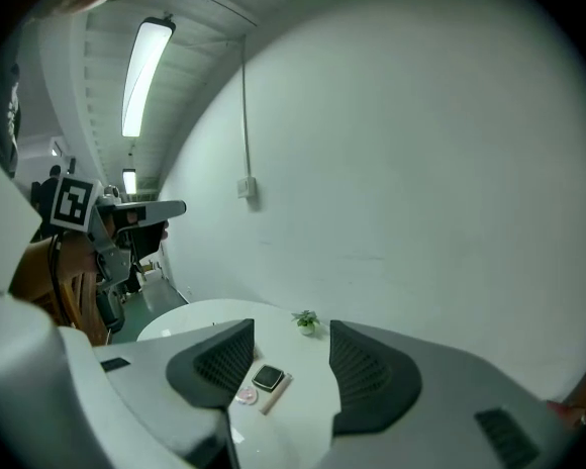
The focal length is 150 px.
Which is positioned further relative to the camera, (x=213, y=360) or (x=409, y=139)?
(x=409, y=139)

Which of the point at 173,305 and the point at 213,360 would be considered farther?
the point at 173,305

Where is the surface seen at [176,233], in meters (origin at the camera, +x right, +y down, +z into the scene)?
(-1.623, -0.029, 1.812)

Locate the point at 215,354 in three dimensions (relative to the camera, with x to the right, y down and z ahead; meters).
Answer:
(-0.040, 0.062, 0.060)

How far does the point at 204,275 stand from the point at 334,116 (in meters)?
1.493

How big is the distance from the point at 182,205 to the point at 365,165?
450 mm

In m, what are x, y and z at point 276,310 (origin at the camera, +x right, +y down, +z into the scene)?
(-0.076, 0.351, 0.649)

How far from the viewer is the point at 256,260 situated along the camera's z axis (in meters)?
0.744

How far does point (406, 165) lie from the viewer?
330mm

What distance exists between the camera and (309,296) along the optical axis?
1.858ft

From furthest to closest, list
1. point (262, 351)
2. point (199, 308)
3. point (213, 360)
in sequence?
point (199, 308), point (262, 351), point (213, 360)

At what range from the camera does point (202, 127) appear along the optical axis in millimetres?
1022

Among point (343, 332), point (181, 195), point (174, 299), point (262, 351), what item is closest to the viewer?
point (343, 332)

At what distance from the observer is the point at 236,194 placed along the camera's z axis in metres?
0.786

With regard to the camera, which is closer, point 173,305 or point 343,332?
point 343,332

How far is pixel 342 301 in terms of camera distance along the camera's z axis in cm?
48.3

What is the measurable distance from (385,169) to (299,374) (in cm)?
59.5

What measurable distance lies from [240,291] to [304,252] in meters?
0.569

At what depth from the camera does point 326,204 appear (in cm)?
48.5

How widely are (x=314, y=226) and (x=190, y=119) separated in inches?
69.58

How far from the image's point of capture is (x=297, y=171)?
53.9 centimetres

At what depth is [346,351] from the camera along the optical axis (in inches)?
3.25

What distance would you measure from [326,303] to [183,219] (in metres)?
1.726
